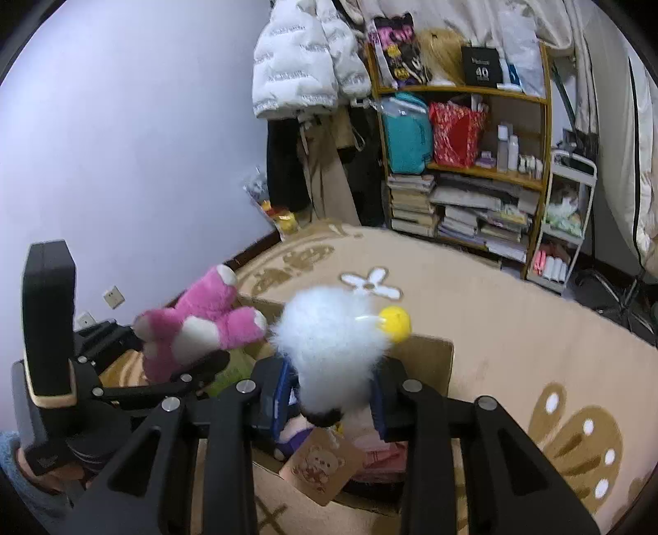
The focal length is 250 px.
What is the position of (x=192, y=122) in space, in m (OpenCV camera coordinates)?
(-0.619, -0.685, 0.886)

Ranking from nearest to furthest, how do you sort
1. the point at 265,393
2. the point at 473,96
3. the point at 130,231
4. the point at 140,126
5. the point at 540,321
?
the point at 265,393, the point at 540,321, the point at 473,96, the point at 140,126, the point at 130,231

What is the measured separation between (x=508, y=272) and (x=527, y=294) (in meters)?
0.745

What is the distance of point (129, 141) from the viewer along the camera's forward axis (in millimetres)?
720

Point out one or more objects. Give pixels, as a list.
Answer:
- yellow pompom (395, 324)

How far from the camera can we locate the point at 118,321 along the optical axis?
924 mm

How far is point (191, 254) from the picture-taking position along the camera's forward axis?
1.129 m

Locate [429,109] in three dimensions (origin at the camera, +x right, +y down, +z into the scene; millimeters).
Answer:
(383, -621, 766)

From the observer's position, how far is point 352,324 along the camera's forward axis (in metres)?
0.097

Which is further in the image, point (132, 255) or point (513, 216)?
point (132, 255)

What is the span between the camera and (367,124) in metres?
1.060

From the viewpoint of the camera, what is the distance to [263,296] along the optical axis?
440 millimetres

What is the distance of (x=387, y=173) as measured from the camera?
1039 mm

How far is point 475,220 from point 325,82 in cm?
78.9

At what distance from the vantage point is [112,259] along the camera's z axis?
0.840 meters

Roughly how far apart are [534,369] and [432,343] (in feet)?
0.673

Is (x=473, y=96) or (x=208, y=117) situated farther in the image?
(x=208, y=117)

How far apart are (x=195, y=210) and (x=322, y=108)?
73.5 centimetres
